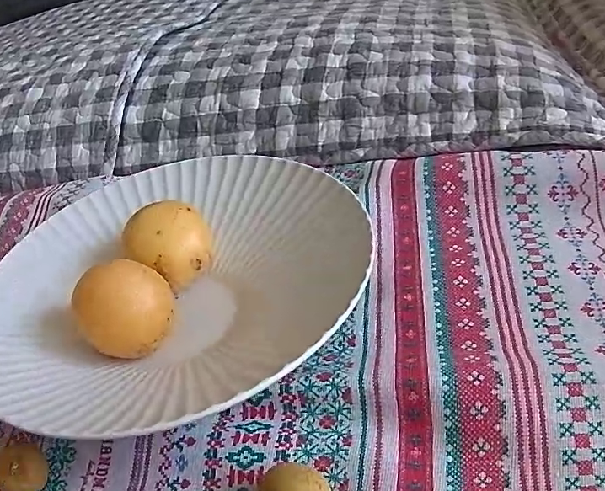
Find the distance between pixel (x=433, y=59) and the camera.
0.426 m
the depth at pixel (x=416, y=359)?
0.265 m
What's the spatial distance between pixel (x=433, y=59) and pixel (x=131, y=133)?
0.229 m
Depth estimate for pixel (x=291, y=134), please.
0.428 m
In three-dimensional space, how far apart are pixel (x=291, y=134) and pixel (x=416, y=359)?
0.213 m
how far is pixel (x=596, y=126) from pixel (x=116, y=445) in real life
0.329 m
